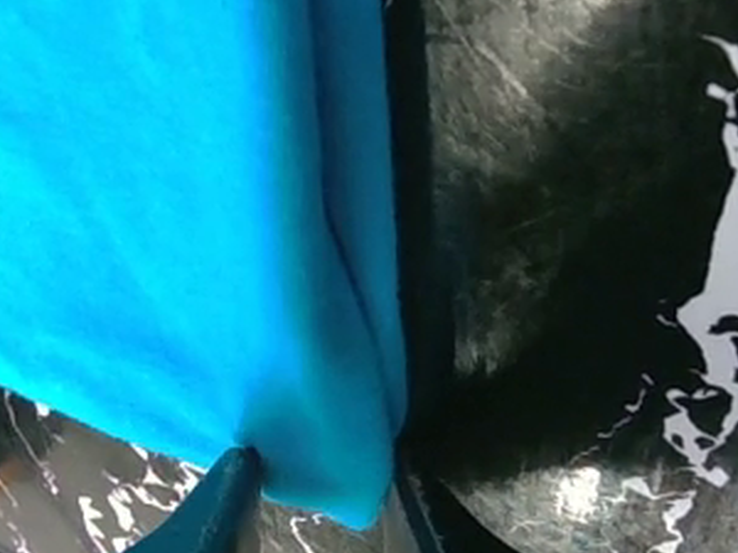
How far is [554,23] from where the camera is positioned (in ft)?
0.291

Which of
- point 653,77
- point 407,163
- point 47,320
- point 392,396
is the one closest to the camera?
point 653,77

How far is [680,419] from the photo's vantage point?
109 mm

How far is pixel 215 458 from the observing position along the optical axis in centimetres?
15.4

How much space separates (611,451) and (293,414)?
42mm

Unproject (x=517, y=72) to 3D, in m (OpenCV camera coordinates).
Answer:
(0.014, -0.019, 0.094)

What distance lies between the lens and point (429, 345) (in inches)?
5.00

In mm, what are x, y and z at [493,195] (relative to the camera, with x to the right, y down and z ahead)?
(13, -9, 105)

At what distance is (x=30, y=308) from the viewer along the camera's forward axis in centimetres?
16.4

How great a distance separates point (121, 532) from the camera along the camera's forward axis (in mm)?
250

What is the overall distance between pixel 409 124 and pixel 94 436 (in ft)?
0.462

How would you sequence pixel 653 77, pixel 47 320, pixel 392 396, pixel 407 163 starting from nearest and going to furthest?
pixel 653 77
pixel 407 163
pixel 392 396
pixel 47 320

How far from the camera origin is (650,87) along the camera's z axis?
0.285 feet

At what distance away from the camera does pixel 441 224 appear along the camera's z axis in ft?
0.368

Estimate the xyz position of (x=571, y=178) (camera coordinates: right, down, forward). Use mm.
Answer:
(20, -10, 98)

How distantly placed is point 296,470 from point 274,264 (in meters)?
0.041

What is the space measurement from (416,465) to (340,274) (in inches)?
1.35

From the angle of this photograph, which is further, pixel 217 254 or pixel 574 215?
pixel 217 254

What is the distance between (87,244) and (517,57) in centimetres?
7.7

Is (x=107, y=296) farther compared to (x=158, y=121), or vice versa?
(x=107, y=296)

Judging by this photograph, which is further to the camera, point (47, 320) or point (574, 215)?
point (47, 320)

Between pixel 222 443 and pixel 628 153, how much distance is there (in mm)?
83

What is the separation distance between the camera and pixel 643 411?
0.111m
